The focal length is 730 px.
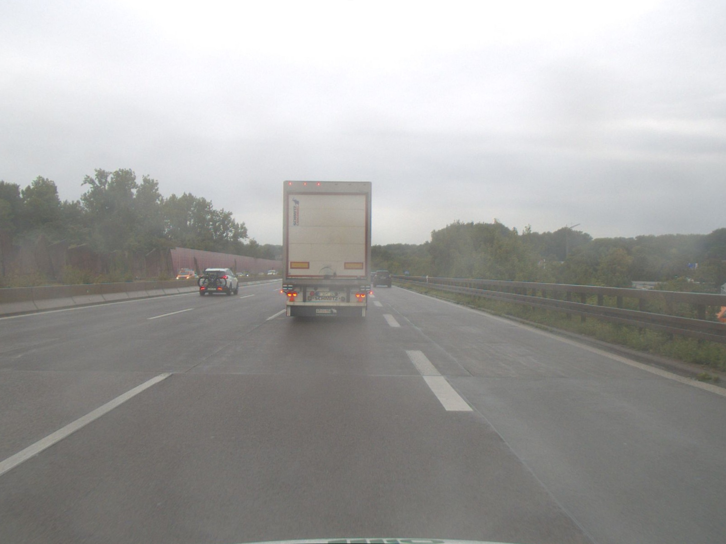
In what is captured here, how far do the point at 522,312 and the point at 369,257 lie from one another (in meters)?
7.09

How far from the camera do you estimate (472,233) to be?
3125 inches

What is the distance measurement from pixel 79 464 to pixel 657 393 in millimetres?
7062

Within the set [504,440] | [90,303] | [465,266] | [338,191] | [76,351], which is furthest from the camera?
[465,266]

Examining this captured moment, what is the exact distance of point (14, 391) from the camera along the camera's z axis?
904 centimetres

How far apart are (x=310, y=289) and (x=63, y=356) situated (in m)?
8.86

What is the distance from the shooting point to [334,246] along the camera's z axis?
20.5m

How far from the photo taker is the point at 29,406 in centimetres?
801

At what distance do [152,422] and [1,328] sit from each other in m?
12.8

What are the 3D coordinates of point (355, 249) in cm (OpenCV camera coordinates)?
(-23, -61, 2053)

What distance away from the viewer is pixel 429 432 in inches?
276

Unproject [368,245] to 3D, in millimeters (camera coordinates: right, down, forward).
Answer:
(144, -696, 20496)

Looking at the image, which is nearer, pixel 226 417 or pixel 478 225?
pixel 226 417

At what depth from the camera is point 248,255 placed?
66.5ft

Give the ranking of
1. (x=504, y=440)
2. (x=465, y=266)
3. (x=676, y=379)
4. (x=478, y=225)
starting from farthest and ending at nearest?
(x=478, y=225) > (x=465, y=266) > (x=676, y=379) > (x=504, y=440)

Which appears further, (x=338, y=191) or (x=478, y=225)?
(x=478, y=225)

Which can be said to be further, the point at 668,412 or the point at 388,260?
the point at 388,260

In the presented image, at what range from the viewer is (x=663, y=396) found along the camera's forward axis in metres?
9.05

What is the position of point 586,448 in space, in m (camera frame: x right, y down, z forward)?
(1.93, 1.46, 6.41)

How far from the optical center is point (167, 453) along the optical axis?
613 centimetres

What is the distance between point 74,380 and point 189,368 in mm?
1800

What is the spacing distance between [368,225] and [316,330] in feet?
11.9

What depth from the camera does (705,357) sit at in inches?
481
